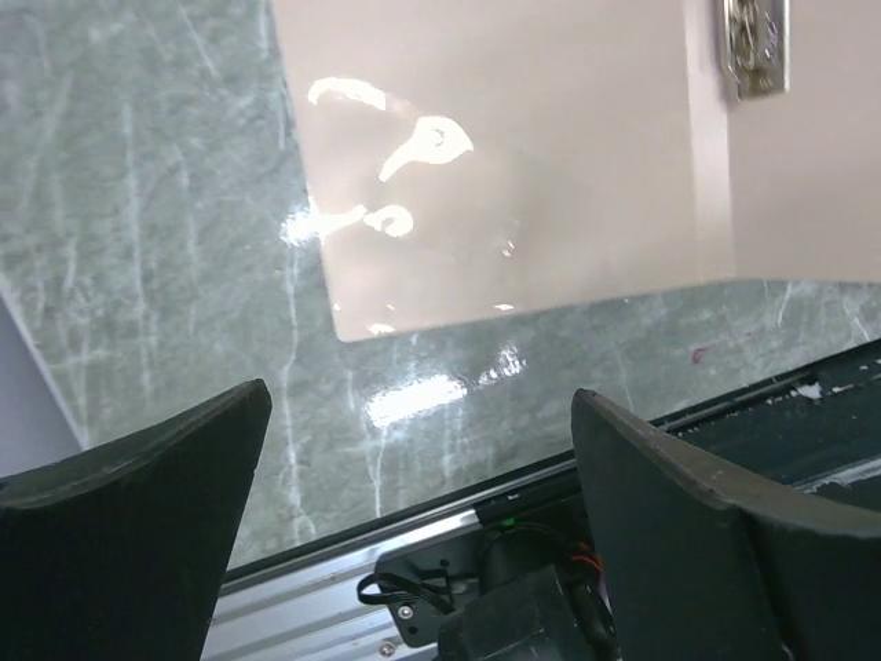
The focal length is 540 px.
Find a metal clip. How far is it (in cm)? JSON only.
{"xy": [757, 24], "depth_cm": 31.1}
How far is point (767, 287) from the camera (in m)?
0.336
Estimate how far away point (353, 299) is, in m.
0.350
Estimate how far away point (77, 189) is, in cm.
34.8
